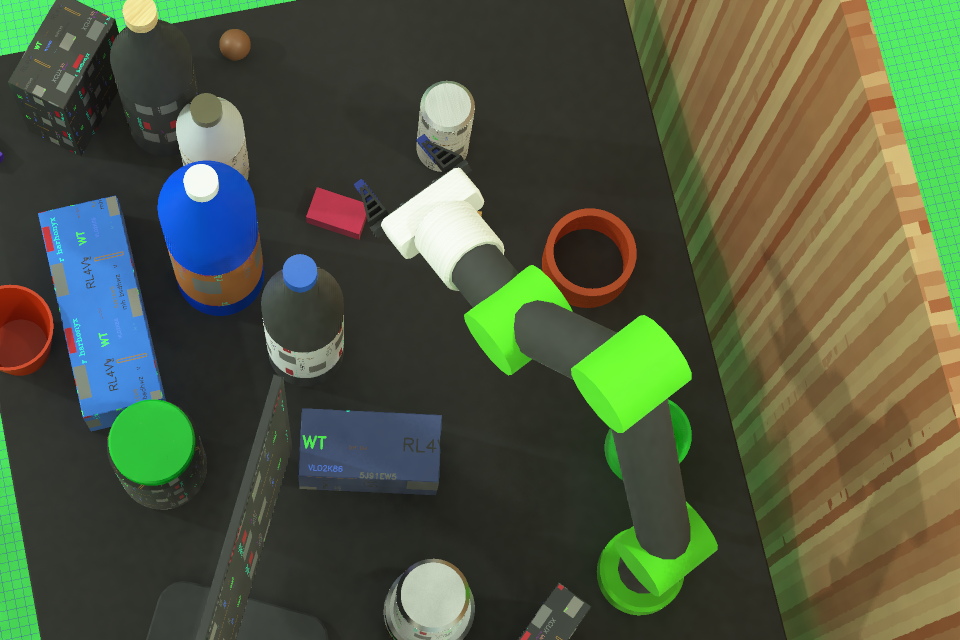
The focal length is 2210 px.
distance from camera to the can at (446, 119): 2.14 meters
dist the spot at (422, 116) to the box at (101, 309): 0.36 meters
Distance (the spot at (601, 115), the can at (446, 119)): 0.22 meters
